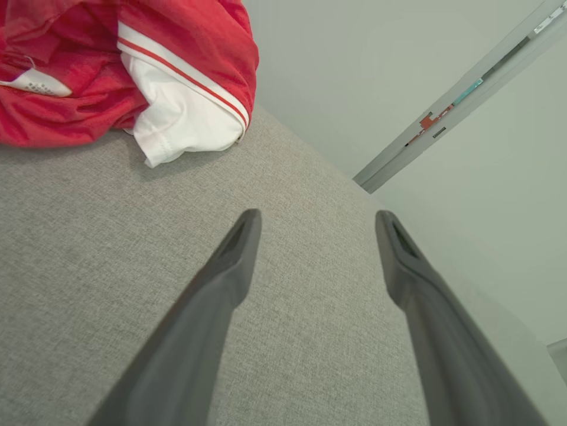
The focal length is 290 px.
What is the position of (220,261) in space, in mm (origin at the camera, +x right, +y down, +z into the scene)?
(-17, 13, 82)

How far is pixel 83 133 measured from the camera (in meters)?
0.204

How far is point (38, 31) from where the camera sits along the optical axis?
0.156 metres

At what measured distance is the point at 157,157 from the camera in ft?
0.701

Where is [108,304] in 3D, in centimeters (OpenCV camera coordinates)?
(-9.7, 5.1, 16.9)

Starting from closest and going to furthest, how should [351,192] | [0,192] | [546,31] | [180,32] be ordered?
[0,192] → [180,32] → [351,192] → [546,31]

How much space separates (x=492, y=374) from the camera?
0.174 ft

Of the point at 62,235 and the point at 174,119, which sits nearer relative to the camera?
the point at 62,235

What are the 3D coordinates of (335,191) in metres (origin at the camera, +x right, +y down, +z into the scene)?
(0.072, -0.030, 0.394)

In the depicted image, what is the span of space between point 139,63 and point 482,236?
921mm

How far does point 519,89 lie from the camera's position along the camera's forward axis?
1.876ft

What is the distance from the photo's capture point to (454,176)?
717 mm

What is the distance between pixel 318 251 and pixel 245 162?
0.120 metres

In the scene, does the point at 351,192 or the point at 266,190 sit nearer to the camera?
the point at 266,190

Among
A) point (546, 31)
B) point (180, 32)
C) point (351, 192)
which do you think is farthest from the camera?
point (546, 31)

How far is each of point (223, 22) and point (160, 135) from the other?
109 millimetres

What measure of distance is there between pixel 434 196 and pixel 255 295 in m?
0.703

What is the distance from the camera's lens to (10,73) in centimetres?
17.6

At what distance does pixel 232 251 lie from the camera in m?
0.086

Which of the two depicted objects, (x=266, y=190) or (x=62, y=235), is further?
(x=266, y=190)

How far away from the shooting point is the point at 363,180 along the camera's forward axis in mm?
786

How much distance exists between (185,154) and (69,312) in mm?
153

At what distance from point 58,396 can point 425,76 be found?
29.08 inches
